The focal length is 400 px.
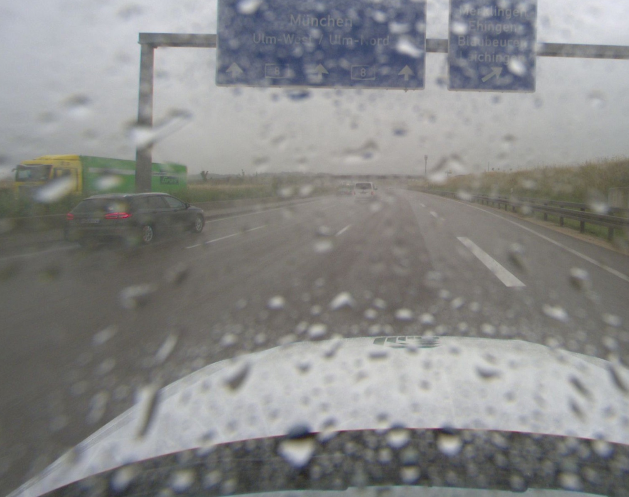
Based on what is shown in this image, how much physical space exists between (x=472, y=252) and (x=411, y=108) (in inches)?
393

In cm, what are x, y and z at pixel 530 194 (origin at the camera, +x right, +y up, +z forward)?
(1770, 412, 3008)

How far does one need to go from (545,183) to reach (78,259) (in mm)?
32345

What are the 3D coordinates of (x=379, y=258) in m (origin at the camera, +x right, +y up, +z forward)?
(1.38, -0.22, 8.31)

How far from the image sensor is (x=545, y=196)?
26.4 meters

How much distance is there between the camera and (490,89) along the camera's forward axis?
15.4 m

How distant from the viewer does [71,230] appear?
10174 millimetres

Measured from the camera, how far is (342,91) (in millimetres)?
17016

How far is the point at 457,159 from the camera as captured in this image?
1658 cm

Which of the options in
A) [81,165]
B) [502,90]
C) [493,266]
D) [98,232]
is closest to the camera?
[493,266]

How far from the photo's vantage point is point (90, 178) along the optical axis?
108 feet

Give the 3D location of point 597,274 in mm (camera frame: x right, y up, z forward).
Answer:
(4504, -478, 5798)

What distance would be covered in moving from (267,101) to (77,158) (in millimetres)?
20296

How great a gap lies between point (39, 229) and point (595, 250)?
11878 mm

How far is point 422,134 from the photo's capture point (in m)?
16.7

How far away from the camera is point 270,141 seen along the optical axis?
18082mm

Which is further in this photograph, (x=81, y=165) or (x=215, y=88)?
(x=81, y=165)

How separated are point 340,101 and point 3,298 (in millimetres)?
12468

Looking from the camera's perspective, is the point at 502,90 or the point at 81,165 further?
the point at 81,165

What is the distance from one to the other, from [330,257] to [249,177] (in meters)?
10.8

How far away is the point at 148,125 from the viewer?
19276 mm

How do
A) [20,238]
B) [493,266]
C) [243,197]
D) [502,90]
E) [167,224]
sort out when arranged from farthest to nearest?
[243,197] → [502,90] → [167,224] → [20,238] → [493,266]
